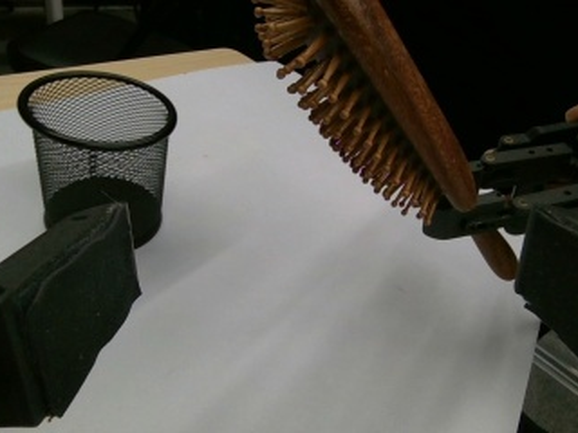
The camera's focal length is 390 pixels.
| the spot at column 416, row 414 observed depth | 26.3cm |
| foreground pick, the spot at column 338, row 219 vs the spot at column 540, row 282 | the spot at column 540, row 282 |
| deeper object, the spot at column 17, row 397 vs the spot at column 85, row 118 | the spot at column 85, row 118 |
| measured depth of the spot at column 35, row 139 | 23.5cm |
